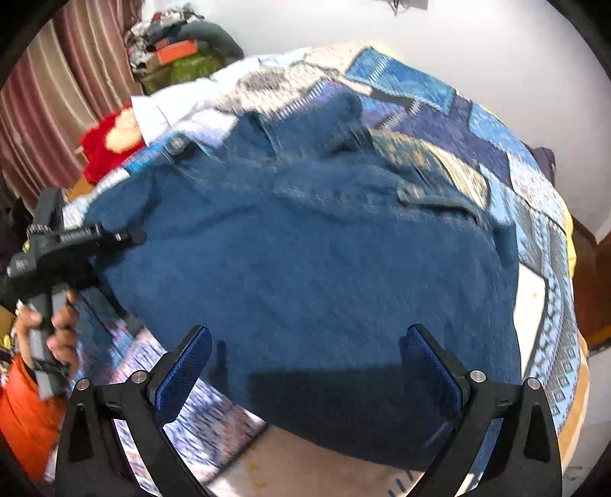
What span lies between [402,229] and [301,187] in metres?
0.097

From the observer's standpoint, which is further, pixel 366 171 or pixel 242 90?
pixel 242 90

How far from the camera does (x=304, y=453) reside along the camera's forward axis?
0.372ft

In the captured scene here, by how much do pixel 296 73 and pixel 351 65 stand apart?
0.441ft

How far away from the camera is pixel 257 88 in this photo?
1.329 ft

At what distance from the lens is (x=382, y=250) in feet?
0.566

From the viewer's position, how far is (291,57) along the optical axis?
455 mm

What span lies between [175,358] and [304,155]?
219 millimetres

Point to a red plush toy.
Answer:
[111,145]

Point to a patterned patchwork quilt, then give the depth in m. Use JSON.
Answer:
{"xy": [439, 111], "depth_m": 0.363}

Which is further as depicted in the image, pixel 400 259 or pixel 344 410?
pixel 400 259

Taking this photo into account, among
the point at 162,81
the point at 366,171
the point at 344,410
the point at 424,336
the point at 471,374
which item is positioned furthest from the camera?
the point at 162,81

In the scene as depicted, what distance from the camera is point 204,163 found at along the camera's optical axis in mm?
259

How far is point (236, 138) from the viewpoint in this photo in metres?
0.263

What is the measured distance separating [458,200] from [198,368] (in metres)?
0.201

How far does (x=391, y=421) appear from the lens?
10.7cm

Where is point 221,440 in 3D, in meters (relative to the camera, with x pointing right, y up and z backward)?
(-0.060, -0.127, -0.117)

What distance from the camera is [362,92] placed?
409 millimetres

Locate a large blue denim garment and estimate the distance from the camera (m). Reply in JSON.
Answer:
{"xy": [306, 237], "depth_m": 0.192}

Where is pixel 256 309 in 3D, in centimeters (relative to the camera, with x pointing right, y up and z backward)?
(-3.7, -3.8, -16.5)
